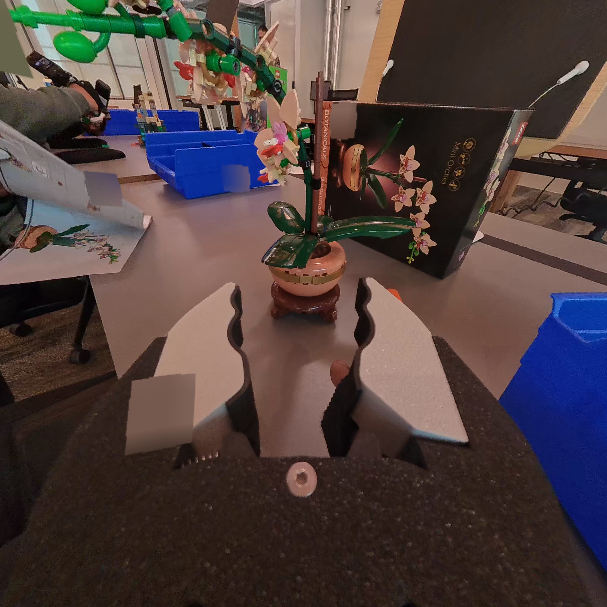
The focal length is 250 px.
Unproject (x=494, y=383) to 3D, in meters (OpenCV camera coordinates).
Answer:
(0.170, 0.071, 0.226)

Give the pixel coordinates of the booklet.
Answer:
[69,213]

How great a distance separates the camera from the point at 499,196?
220.3cm

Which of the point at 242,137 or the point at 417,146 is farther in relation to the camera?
the point at 242,137

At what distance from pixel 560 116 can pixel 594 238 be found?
2.065 meters

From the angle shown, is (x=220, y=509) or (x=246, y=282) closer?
(x=220, y=509)

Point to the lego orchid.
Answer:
(304, 258)

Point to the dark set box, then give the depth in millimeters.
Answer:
[423,184], 321 millimeters

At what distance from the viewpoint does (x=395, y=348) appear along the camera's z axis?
85 millimetres

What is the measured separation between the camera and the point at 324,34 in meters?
4.673

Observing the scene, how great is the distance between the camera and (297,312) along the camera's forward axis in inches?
10.49

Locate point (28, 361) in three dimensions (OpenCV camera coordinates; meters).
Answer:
(-1.132, 0.239, 1.050)

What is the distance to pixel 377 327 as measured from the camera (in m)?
0.094

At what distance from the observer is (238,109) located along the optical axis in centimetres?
375.9

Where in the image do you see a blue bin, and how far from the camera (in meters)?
(200, 161), 0.548 meters

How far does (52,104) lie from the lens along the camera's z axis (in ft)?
2.143

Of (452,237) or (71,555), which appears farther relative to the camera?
(452,237)

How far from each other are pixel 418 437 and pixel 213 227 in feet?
1.581

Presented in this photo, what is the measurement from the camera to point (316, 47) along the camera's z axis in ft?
15.641

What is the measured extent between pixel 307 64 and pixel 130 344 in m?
6.549

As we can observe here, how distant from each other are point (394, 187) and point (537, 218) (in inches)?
125.18
